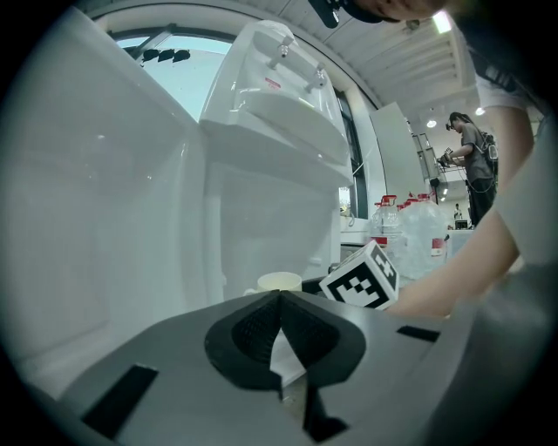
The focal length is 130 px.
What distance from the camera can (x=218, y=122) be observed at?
4.02 inches

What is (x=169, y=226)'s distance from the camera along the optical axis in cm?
9.0

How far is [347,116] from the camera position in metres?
1.478

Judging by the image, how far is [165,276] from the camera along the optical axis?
3.41 inches

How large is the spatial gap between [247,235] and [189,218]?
0.770ft

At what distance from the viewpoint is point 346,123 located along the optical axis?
58.79 inches

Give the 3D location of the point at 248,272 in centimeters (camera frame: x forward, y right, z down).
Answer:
(33.9, -7.8, 13.1)

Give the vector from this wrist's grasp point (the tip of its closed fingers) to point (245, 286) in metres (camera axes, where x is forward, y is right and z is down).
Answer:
(0.223, -0.095, 0.116)

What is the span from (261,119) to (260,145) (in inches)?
1.14

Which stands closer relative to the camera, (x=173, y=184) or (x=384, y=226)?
(x=173, y=184)

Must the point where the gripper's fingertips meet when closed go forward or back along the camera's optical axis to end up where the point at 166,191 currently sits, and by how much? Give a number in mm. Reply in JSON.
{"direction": "back", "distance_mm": 25}

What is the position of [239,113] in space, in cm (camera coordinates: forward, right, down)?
(11.1, -4.0, -11.6)

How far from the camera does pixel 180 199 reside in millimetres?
96

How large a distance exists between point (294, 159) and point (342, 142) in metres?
0.100

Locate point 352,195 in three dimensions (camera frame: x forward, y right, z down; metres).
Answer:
(1.537, 0.962, -0.364)

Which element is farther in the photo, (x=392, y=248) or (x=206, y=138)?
(x=392, y=248)

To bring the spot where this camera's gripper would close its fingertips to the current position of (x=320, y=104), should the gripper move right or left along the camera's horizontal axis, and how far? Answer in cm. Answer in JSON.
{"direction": "right", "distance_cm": 10.4}

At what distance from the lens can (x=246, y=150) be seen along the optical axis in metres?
0.144

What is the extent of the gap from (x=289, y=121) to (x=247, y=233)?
0.268 meters

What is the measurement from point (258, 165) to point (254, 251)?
0.240 m

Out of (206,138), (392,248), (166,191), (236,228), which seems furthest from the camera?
(392,248)

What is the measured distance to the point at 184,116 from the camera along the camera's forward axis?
7.8 cm

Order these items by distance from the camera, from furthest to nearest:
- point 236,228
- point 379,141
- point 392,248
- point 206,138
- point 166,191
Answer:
point 379,141 → point 392,248 → point 236,228 → point 206,138 → point 166,191

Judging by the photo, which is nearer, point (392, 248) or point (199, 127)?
point (199, 127)

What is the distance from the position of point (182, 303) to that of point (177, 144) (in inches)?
5.58

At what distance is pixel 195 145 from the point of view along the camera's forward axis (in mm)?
99

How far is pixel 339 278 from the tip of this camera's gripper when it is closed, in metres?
0.062
